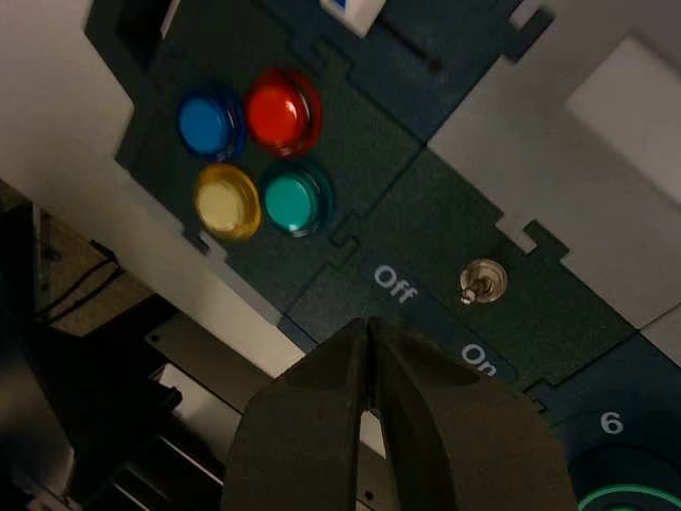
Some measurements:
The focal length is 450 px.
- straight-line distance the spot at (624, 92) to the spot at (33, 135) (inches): 14.8
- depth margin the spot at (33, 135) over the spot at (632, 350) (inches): 6.7
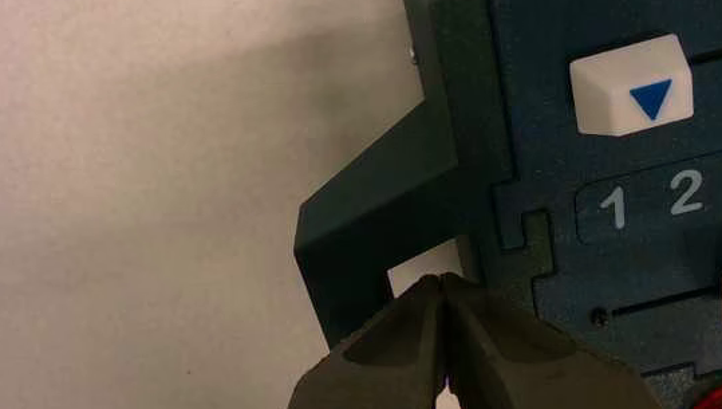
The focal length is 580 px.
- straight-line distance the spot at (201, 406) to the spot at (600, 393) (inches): 8.8
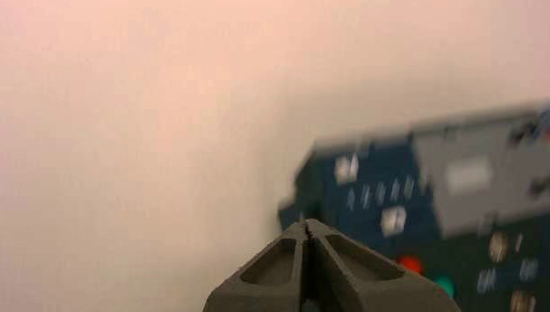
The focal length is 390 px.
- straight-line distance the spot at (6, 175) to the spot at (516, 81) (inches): 25.5
